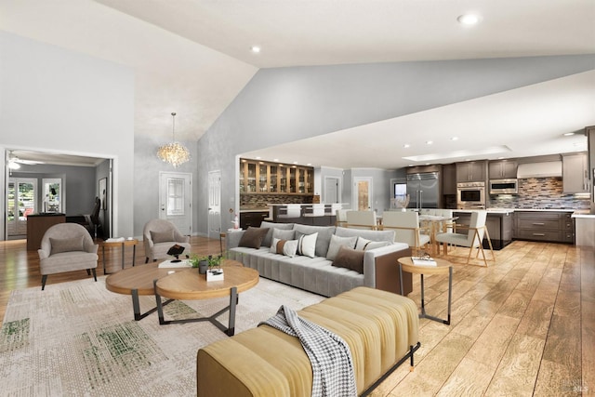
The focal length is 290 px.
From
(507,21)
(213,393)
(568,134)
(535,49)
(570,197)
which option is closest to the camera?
(213,393)

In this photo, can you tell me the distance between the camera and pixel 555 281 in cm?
402

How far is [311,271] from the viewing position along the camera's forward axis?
3.51m

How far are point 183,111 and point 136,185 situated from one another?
2720 millimetres

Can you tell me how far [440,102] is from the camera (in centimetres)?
381

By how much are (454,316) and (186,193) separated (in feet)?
27.9

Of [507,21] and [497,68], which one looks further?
[497,68]

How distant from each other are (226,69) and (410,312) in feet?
20.5

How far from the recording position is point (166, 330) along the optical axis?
2.60 m

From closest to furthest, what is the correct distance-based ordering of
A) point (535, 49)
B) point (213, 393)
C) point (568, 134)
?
1. point (213, 393)
2. point (535, 49)
3. point (568, 134)

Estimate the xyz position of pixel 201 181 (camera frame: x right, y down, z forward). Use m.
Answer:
(-3.17, -0.55, 9.40)

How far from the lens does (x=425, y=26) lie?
271cm

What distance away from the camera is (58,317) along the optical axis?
9.55ft

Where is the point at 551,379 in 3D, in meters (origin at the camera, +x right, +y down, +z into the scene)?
(1.67, 1.19, 1.88)

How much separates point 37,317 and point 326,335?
3.18 m

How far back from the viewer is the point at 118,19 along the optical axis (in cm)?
447

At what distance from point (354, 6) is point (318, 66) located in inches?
124

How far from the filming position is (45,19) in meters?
4.33

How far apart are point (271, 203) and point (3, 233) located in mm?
6487

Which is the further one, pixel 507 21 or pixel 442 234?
pixel 442 234

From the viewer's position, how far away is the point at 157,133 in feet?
28.2

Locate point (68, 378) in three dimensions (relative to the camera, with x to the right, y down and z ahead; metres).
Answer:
(-1.54, 1.21, 1.92)

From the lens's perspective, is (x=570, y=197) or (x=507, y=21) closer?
(x=507, y=21)
